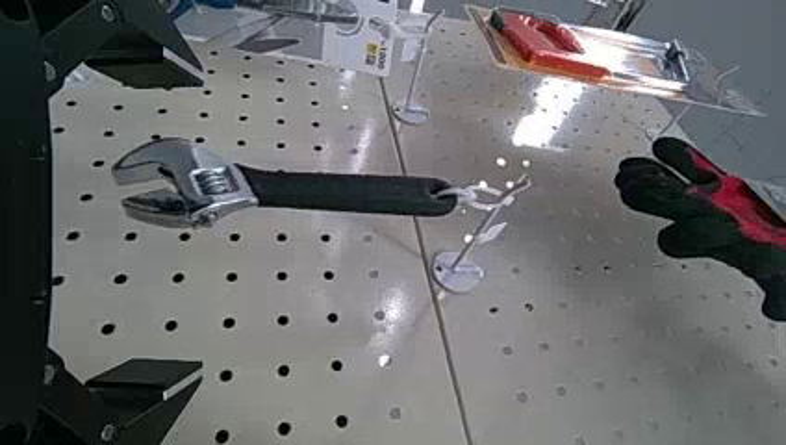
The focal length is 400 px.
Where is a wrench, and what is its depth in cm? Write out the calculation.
Location: (221, 188)
Edges: (115, 182), (445, 182)
Apparent size = 445 - 115 = 330 px
True size ~ 14.5 cm
Distance = focal length * true size / apparent size = 400 * 14.5 / 330 = 17.6 cm
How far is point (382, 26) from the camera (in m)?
0.300
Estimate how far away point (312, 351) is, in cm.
22.5
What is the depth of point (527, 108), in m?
0.448
